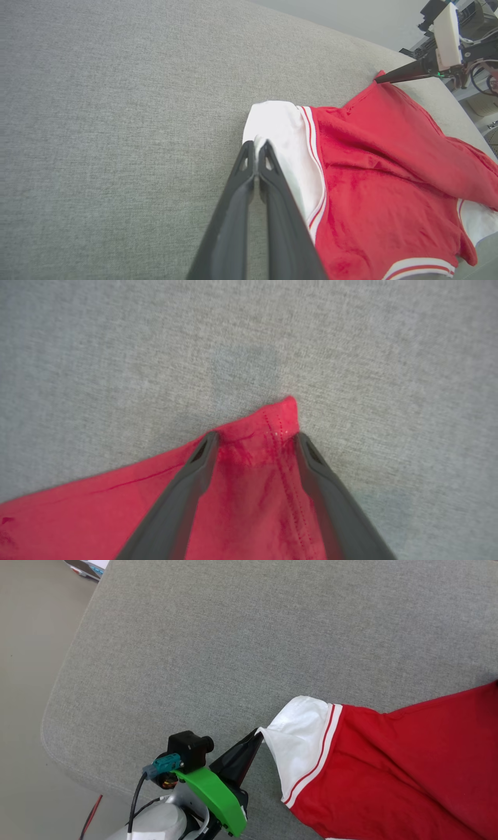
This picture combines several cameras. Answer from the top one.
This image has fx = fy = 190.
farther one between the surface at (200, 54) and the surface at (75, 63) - the surface at (200, 54)
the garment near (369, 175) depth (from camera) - 22 cm
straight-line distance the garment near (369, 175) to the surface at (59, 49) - 34 cm
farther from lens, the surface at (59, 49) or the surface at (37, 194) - the surface at (59, 49)
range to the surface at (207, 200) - 15 cm
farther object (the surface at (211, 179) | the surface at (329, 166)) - the surface at (329, 166)
